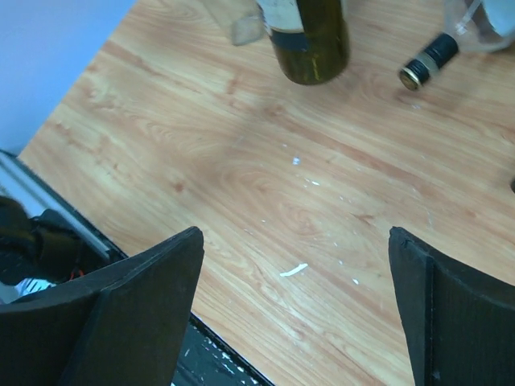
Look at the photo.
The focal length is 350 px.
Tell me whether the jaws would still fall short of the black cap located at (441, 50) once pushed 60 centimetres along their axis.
no

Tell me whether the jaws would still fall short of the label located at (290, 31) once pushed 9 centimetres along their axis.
yes

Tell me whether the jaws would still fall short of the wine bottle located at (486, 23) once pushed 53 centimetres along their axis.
no

